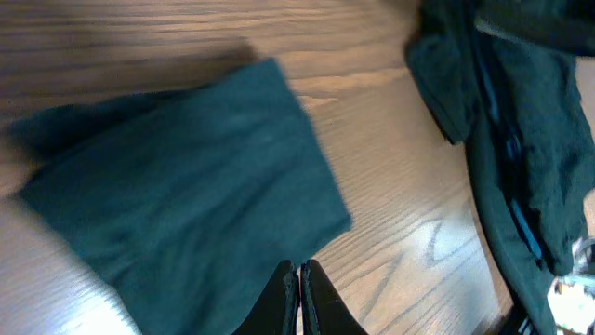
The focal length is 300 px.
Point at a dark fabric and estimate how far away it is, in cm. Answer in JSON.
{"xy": [189, 198], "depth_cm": 18.7}
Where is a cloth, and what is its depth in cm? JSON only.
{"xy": [534, 82], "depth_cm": 42.9}
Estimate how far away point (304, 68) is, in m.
0.279
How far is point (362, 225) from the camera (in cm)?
30.5
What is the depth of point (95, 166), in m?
0.165
